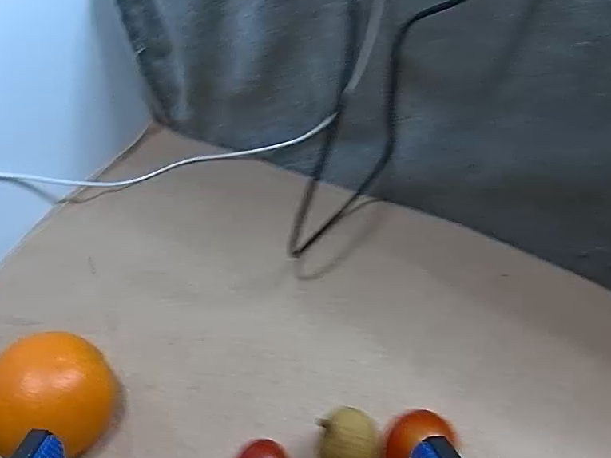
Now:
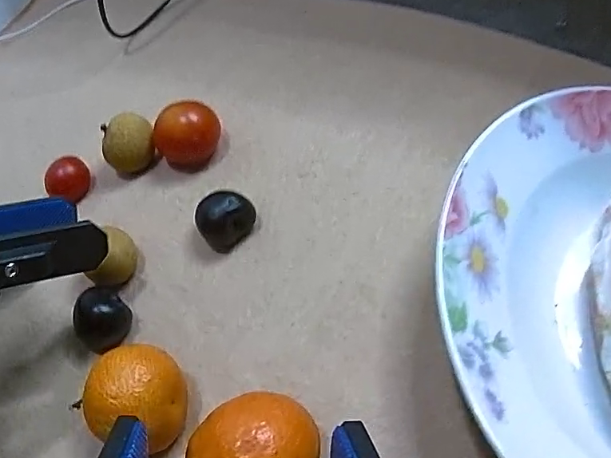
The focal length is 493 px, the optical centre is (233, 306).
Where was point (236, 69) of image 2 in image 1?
[447, 348]
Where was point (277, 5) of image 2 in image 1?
[471, 254]
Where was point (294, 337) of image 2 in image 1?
out of view
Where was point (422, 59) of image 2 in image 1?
out of view
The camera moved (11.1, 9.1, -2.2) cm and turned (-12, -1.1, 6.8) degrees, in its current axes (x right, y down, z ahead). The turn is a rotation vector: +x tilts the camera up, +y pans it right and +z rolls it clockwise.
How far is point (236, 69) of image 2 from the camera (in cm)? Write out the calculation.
Match in image 1: (447, 348)
Lens distortion: too large to triangulate
Depth ≈ 25.2 cm
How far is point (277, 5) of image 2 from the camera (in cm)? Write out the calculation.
Match in image 1: (471, 254)
Lens distortion: too large to triangulate
Depth ≈ 27.3 cm
